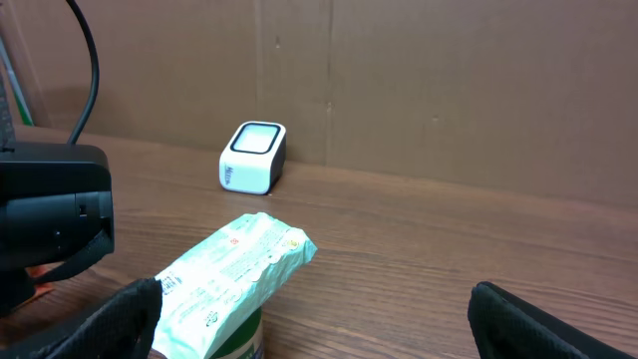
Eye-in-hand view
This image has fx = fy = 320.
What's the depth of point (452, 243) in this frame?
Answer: 42.6 cm
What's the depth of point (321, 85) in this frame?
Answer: 59.3 cm
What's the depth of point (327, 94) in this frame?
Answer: 59.7 cm
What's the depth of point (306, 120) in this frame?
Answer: 62.8 cm
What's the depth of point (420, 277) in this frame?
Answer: 36.6 cm
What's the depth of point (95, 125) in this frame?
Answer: 80.0 cm
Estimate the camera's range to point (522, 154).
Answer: 53.9 cm
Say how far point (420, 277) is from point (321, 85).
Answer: 37.9 cm
